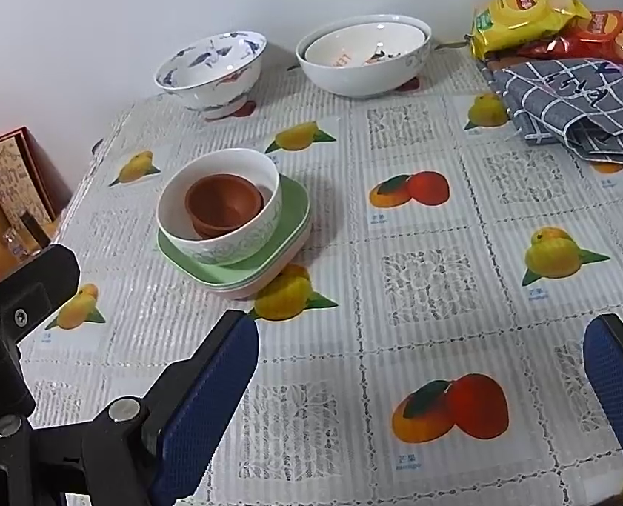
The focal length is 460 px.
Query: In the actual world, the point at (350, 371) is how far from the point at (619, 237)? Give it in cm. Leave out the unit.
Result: 28
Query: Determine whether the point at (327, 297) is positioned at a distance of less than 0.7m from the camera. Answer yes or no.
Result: Yes
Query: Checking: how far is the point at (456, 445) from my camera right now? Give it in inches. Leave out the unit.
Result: 11
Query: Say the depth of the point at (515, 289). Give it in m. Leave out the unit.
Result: 0.35
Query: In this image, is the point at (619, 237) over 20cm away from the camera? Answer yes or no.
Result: Yes
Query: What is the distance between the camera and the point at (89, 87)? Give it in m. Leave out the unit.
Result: 0.77
